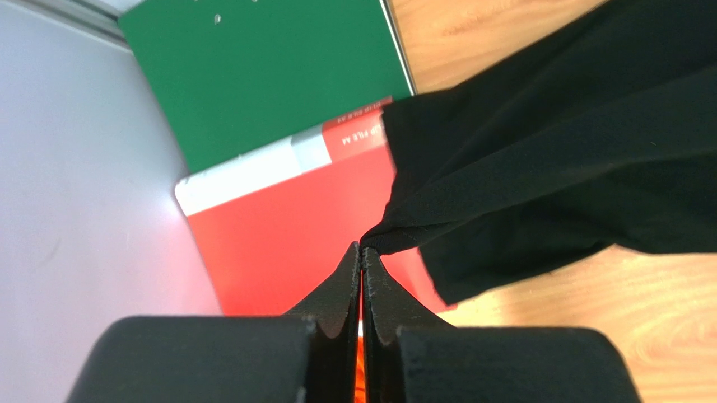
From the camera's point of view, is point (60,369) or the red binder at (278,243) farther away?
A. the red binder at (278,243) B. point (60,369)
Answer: A. the red binder at (278,243)
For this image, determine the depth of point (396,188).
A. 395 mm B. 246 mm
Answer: A. 395 mm
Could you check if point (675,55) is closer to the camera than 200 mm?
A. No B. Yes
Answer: A. No
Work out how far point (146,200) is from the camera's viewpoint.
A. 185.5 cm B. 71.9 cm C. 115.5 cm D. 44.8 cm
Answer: D. 44.8 cm
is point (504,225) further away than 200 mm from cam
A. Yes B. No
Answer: A. Yes
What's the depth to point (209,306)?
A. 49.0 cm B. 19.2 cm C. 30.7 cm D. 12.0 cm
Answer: A. 49.0 cm
